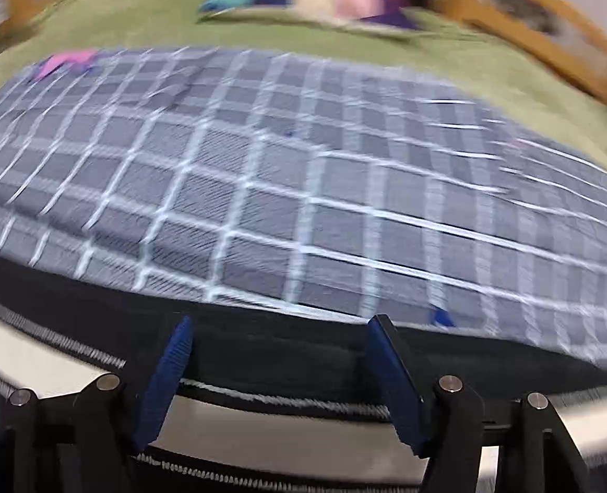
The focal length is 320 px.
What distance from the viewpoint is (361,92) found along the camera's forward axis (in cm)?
30.8

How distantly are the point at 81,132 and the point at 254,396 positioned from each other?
232 millimetres

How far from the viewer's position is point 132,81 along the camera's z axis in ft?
0.91

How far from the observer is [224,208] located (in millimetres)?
189

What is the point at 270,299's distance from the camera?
0.562 ft

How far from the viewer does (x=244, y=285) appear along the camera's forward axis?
0.564 feet

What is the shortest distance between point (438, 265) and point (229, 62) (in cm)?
29.6

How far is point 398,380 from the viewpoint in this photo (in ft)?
0.28

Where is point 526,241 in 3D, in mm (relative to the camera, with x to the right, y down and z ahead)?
(179, -2, 212)

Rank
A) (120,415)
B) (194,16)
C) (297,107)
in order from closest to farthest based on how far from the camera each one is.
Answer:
(120,415) → (297,107) → (194,16)

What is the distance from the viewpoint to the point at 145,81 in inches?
10.87

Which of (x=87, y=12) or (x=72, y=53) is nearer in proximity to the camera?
(x=72, y=53)

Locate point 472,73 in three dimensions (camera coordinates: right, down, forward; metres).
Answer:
(0.301, -0.296, 0.446)

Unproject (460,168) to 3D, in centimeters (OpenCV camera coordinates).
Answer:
(14.6, -7.0, 26.6)

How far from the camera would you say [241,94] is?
0.28 metres

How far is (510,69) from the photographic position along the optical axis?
1.722 ft

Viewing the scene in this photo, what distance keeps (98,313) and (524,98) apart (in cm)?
68.3

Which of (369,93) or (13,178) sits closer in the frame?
(13,178)

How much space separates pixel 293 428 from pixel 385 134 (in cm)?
25.0

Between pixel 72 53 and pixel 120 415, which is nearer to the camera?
pixel 120 415

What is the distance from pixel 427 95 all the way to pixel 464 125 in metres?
0.06

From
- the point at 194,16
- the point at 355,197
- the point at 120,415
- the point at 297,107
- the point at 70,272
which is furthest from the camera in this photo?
the point at 194,16

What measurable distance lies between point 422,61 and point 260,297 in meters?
0.46
